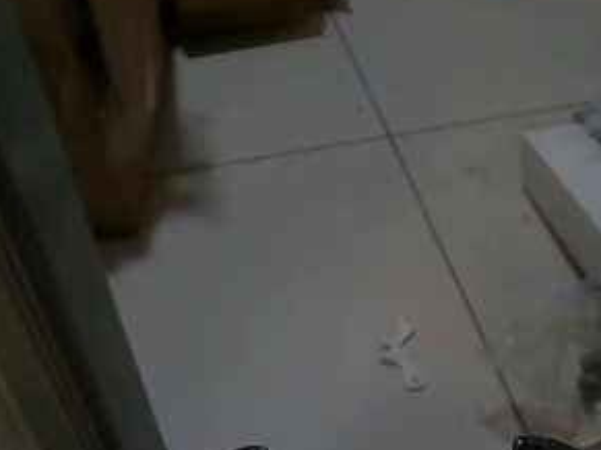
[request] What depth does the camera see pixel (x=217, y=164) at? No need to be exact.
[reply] Somewhere near 111 cm.
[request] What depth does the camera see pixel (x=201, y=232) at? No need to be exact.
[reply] Somewhere near 101 cm.
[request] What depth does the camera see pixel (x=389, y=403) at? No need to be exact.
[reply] Somewhere near 81 cm.
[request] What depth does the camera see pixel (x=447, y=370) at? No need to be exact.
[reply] Somewhere near 83 cm.
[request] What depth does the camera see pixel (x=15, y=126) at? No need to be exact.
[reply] Somewhere near 32 cm.
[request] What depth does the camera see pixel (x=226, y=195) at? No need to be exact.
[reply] Somewhere near 106 cm.
